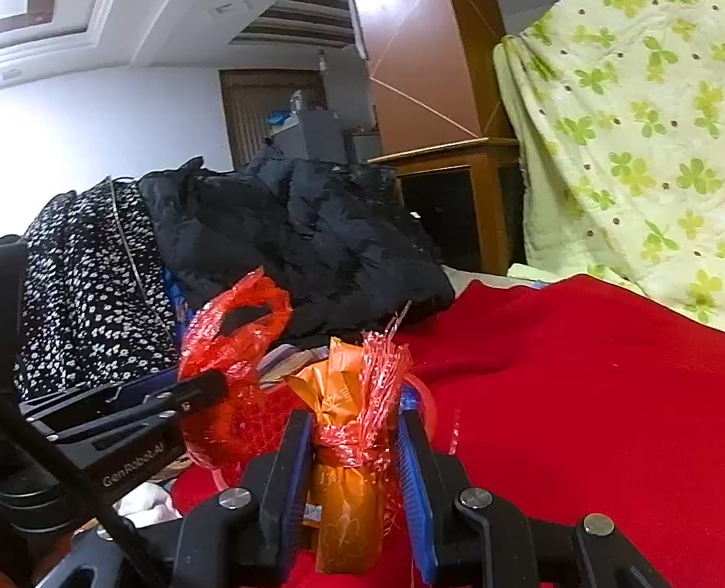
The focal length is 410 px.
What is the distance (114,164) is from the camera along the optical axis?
3.45m

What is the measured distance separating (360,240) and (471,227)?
54.1 centimetres

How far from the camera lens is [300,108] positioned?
4.43 meters

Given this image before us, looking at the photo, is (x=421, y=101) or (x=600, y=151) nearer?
(x=600, y=151)

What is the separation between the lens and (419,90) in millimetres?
1145

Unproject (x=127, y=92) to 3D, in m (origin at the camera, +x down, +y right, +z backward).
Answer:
(-2.196, -2.479, -3.459)

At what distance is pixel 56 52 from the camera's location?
99.46 inches

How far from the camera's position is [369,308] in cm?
77.6

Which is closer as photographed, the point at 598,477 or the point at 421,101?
the point at 598,477

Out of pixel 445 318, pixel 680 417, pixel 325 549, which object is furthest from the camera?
pixel 445 318

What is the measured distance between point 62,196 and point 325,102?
16.295 ft

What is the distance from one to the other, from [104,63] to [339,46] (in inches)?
114.61

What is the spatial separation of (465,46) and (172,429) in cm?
120.9

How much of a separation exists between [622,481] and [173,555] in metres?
0.49

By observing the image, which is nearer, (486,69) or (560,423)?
(560,423)

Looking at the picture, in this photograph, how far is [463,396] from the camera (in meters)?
0.63

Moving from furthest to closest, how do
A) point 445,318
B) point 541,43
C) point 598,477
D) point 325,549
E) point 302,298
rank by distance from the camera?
1. point 541,43
2. point 445,318
3. point 302,298
4. point 598,477
5. point 325,549

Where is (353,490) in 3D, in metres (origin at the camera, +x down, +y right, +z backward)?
(0.054, -0.002, -0.103)

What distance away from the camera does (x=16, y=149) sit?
8.914 ft

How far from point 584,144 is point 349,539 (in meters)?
1.19

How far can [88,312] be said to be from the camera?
0.55 meters

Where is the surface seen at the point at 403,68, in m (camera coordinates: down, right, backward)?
(-0.719, 0.133, -1.157)

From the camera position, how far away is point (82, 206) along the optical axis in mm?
673
